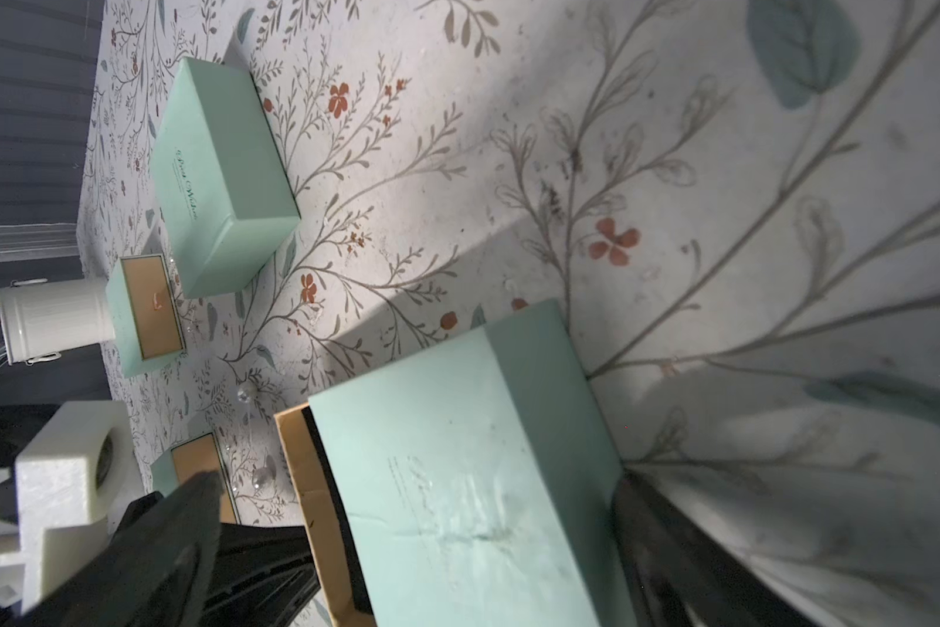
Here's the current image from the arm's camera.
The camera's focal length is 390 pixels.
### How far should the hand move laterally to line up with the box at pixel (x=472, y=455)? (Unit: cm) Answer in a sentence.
The horizontal offset in the image from the tool tip to the box at pixel (x=472, y=455) is 1.2 cm right.

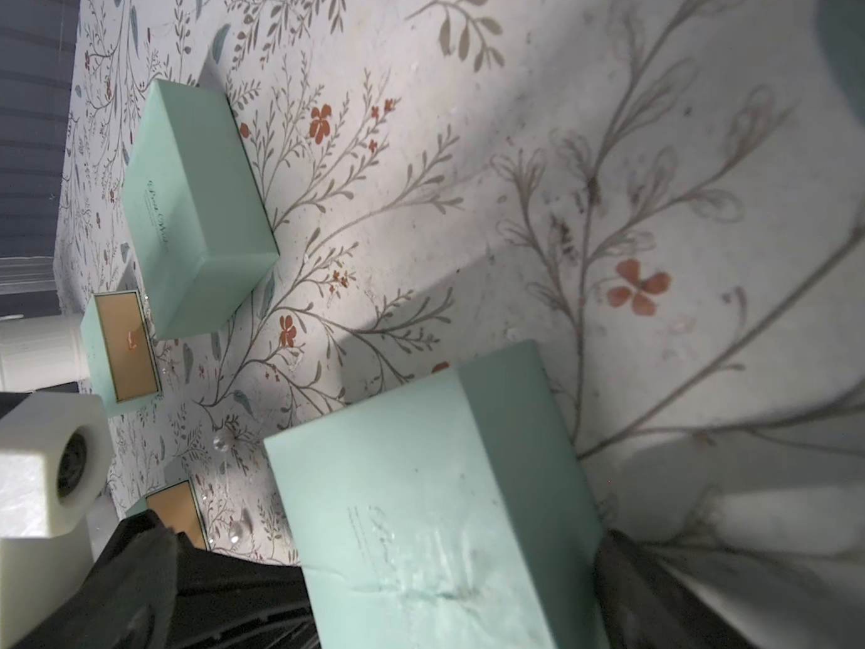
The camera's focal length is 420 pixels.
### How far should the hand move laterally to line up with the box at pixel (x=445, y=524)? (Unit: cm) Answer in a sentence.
The horizontal offset in the image from the tool tip to the box at pixel (x=445, y=524) is 1.2 cm right.

